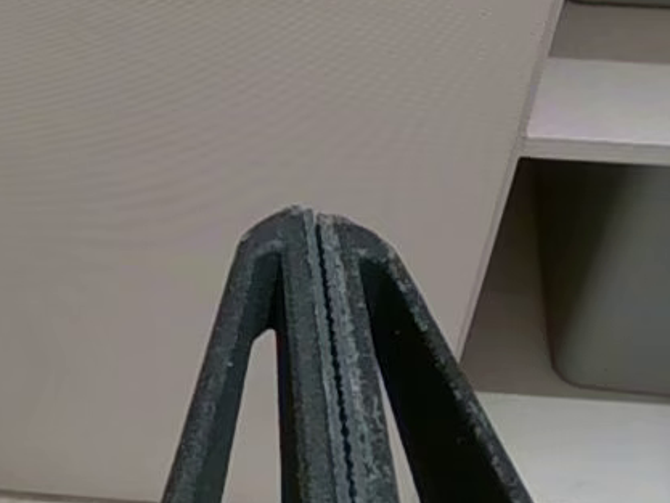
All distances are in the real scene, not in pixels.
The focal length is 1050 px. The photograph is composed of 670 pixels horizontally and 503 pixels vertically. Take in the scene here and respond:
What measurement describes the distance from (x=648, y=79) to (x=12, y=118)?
1.189ft

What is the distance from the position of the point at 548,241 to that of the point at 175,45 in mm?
566

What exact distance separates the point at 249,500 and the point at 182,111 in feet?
1.39

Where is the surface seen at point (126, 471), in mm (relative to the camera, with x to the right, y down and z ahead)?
(-177, 184, 856)

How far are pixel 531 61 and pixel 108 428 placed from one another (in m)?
0.45

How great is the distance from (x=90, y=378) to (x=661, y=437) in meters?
0.52

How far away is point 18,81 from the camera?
537 mm

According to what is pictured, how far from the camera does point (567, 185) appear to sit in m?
0.93

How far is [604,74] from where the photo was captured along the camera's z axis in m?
0.63

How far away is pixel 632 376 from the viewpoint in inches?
37.54

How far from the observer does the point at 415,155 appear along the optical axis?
22.80 inches

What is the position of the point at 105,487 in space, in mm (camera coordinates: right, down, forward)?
(-201, 204, 884)

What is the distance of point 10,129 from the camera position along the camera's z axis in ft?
1.85

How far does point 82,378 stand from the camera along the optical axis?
0.75 metres

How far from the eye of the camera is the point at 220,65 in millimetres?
532

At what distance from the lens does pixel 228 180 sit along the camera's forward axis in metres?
0.59

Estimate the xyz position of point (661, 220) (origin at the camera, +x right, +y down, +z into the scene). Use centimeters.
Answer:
(23.4, -2.2, 79.0)
